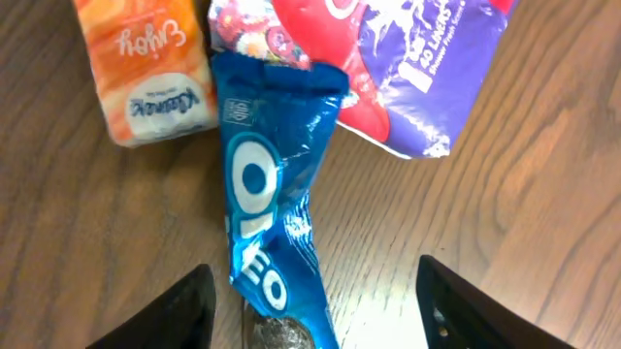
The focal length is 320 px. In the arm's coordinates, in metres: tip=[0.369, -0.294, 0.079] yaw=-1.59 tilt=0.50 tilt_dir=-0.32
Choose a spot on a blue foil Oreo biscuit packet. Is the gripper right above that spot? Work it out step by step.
Blue foil Oreo biscuit packet: at (267, 213)
Where the gripper would land: (288, 251)
Error right in the image ≈ -0.010 m
Error up in the image ≈ 0.019 m
Image right, in the arm's axes = (cos(yaw), sin(yaw)) = (cos(-1.59), sin(-1.59)) = (-0.019, -1.000)
Image up, in the arm's axes = (-sin(yaw), cos(yaw)) = (1.000, -0.019)
Move = error right × image right + error up × image up = -0.010 × (-0.019, -1.000) + 0.019 × (1.000, -0.019) = (0.019, 0.010) m
Target = tip + move = (0.369, -0.294) + (0.019, 0.010) = (0.388, -0.284) m
Distance to move = √(0.019² + 0.010²) = 0.021 m
Lined up (within 0.02 m)? 0.021 ≥ 0.02, so no
